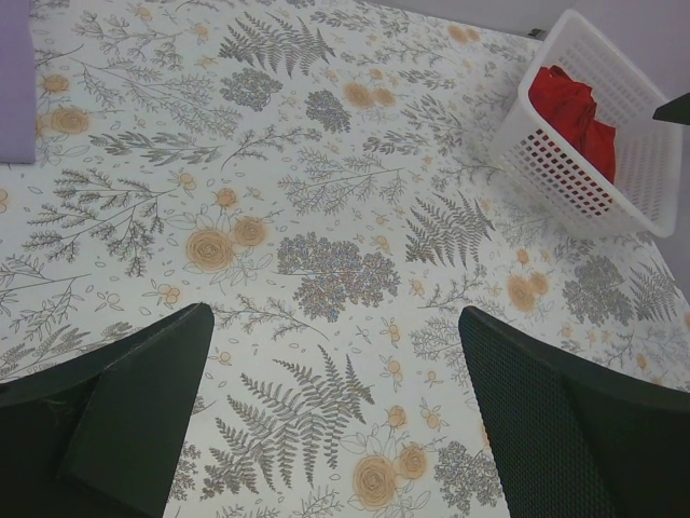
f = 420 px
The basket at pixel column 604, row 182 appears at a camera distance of 48.7 cm.
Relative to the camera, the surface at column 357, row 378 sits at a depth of 37.4 cm.
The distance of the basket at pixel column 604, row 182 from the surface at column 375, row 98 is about 29.0 cm.
